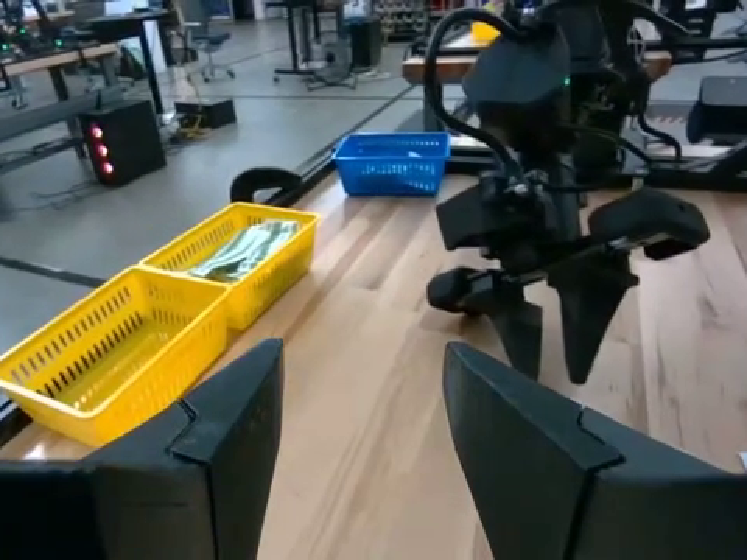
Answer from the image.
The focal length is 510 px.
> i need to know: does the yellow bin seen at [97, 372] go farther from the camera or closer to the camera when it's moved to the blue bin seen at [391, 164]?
Farther.
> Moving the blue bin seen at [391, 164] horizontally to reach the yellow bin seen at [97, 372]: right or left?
Left.
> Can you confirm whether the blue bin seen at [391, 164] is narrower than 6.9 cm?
No.
